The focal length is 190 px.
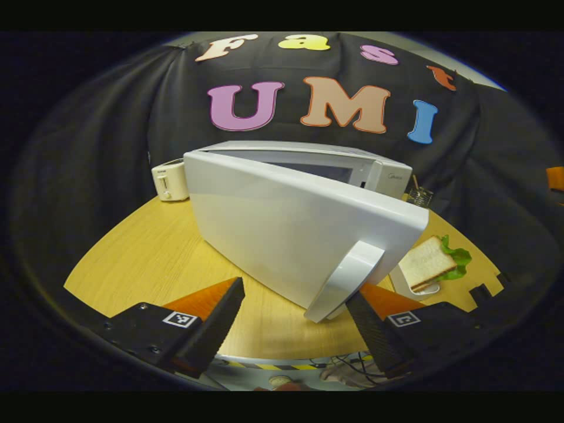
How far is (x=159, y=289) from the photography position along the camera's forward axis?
0.251m

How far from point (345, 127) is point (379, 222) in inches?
25.62

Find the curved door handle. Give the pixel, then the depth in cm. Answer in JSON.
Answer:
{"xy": [347, 282], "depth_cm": 11.2}

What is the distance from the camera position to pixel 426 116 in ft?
1.699

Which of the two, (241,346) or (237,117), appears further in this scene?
(237,117)

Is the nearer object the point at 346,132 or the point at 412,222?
the point at 412,222

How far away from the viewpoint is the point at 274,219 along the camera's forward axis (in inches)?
6.99

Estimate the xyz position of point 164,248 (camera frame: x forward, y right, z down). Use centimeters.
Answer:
(35.4, -26.3, 9.2)

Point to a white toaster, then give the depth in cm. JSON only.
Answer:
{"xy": [168, 181], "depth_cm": 53.8}

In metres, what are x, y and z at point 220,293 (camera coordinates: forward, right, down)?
(0.115, -0.044, 0.065)

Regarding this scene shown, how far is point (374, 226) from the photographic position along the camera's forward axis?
0.114 m

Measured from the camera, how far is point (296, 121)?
24.41 inches

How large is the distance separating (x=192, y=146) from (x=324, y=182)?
0.755 m

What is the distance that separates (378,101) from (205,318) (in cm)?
82.6

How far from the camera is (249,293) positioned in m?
0.276

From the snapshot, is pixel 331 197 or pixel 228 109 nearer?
pixel 331 197

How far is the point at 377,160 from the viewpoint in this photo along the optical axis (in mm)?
300

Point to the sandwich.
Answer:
[430, 262]

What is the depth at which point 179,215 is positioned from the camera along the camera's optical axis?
489 millimetres
